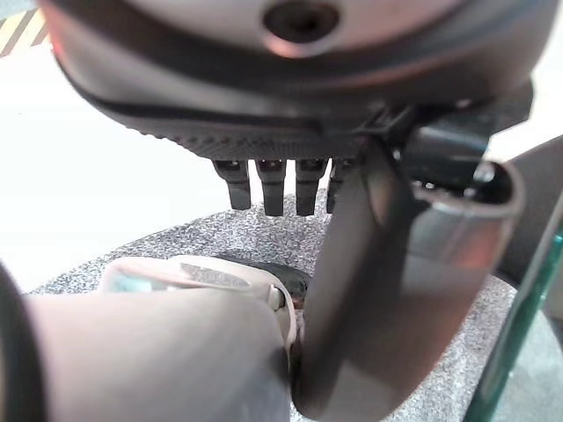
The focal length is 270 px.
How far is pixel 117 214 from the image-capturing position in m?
0.46

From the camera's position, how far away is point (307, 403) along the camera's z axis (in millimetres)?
97

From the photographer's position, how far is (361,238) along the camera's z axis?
6.3cm

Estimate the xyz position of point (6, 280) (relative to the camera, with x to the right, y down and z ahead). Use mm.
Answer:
(-84, 17, 76)

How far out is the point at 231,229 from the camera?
1.586 ft

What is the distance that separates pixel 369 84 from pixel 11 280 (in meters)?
0.12

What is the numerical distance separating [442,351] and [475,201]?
4.3 cm

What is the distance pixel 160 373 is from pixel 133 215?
1.543ft

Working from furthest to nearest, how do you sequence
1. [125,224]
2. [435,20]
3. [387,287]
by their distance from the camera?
[125,224]
[387,287]
[435,20]

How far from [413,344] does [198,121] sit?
77 millimetres

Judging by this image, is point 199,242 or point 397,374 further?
point 199,242

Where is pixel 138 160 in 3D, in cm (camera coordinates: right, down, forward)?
(-28.1, -11.1, 47.5)

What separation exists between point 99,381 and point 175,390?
1.8 centimetres

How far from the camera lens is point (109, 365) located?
0.07 meters

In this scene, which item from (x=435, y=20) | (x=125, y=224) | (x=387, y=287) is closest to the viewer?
(x=435, y=20)

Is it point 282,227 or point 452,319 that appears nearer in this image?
point 452,319

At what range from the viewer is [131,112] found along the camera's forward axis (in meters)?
0.06

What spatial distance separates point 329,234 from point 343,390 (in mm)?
50

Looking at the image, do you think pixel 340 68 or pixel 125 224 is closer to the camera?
pixel 340 68

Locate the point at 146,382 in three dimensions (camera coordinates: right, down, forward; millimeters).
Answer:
(-37, 40, 66)

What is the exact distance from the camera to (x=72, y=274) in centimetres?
44.6

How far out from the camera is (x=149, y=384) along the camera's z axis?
0.07m

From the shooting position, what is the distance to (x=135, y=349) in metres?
0.07
